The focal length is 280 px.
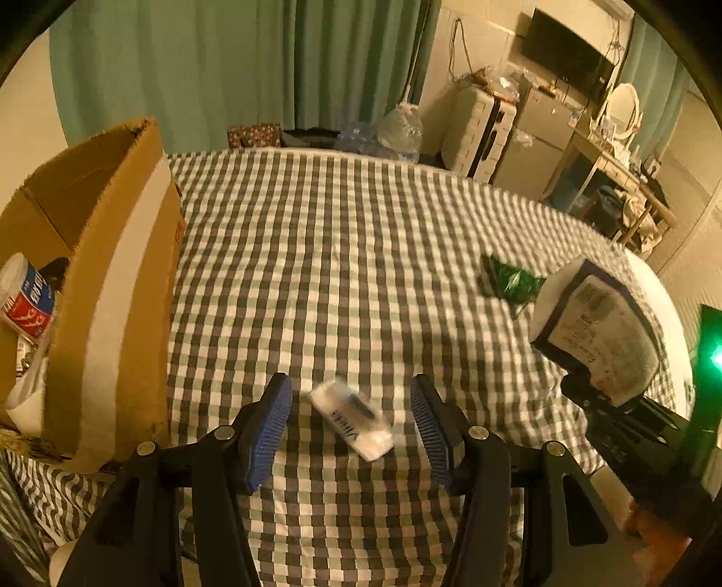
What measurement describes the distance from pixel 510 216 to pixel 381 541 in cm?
41.9

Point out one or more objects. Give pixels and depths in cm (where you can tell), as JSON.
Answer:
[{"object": "checked cloth", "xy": [343, 253], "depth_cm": 27.1}, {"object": "cardboard box", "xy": [113, 280], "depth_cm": 11.3}, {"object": "can", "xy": [27, 298]}, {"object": "small white packet", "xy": [352, 420]}, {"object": "green wrapper", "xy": [512, 280], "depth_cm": 25.7}]

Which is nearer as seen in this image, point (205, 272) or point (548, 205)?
point (205, 272)

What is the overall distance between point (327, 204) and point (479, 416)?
27.1cm

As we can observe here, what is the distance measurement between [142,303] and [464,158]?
1629 mm

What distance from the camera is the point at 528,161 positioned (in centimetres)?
120.0

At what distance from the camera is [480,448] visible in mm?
66

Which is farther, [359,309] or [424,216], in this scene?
[424,216]

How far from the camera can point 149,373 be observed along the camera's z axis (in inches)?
5.92

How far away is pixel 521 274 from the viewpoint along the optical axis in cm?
25.7

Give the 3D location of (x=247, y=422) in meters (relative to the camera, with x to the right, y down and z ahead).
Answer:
(-0.033, 0.037, 0.081)

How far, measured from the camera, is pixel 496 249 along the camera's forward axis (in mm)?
305

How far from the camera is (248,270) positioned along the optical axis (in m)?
0.251

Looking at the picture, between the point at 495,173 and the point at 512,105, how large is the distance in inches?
17.80

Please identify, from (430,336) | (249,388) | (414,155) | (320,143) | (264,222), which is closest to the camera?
(249,388)

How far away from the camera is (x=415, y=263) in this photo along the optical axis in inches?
10.89

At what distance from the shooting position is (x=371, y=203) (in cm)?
31.6

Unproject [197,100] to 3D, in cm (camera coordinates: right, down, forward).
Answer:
(-53.9, -73.9, 66.3)
